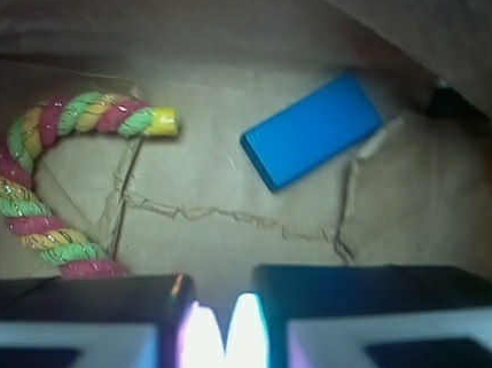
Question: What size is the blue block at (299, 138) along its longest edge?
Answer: 2.4 inches

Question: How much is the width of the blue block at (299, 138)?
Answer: 1.1 inches

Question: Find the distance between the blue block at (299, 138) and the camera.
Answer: 6.7 inches

